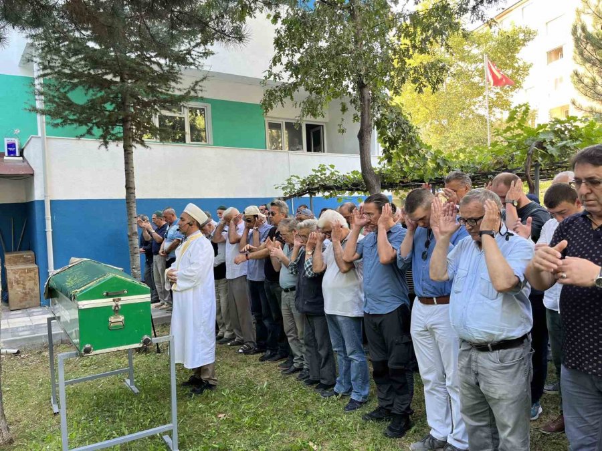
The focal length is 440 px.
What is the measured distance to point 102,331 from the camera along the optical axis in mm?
3590

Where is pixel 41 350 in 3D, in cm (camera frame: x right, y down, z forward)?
(-416, 201, 706)

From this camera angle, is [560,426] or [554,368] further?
[554,368]

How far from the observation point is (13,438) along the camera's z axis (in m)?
4.15

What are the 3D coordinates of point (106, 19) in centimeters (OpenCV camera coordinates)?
(-203, -214, 458)

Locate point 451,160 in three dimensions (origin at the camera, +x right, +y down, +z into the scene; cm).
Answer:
(258, -112, 754)

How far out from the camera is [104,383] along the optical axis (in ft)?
18.2

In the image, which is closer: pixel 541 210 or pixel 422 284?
pixel 422 284

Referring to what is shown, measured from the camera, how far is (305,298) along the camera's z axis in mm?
4848

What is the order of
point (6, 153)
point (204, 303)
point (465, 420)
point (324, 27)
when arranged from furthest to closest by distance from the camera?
point (6, 153)
point (324, 27)
point (204, 303)
point (465, 420)

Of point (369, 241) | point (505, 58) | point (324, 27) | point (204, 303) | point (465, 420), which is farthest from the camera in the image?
point (505, 58)

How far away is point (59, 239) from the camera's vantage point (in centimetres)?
979

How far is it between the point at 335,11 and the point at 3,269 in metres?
9.57

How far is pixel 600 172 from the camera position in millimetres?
2041

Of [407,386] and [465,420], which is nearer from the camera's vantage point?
[465,420]

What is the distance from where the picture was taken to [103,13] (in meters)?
4.55

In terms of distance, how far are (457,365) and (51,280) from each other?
4.21m

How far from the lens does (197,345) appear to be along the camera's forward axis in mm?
4898

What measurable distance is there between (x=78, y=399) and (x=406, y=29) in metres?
7.22

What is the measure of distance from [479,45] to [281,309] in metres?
23.5

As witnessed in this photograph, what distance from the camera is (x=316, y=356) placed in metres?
5.01

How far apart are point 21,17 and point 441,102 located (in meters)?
24.7

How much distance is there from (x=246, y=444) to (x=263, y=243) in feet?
9.52
